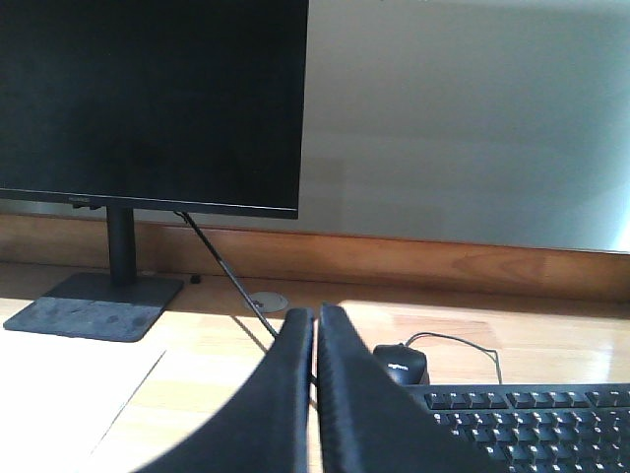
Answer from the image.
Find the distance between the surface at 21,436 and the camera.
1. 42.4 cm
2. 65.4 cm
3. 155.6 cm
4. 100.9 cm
1
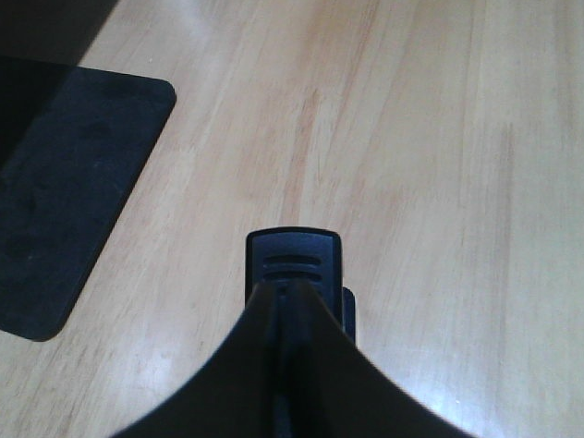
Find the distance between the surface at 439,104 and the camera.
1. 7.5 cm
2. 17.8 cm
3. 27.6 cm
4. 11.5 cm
3
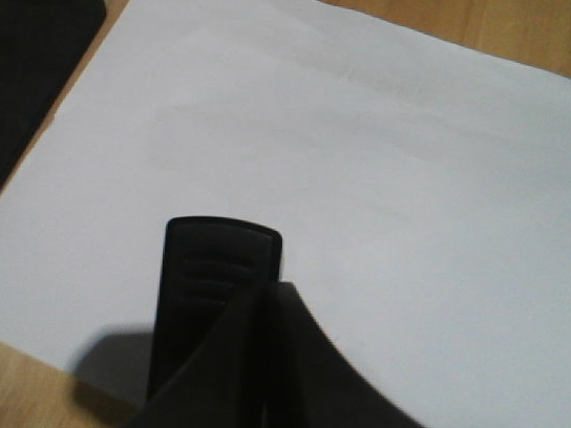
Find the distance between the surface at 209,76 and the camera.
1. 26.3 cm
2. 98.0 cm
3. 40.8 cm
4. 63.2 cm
1
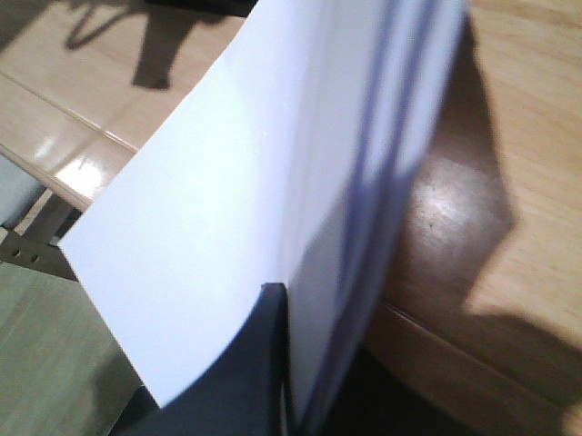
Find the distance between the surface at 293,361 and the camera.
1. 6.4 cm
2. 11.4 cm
2
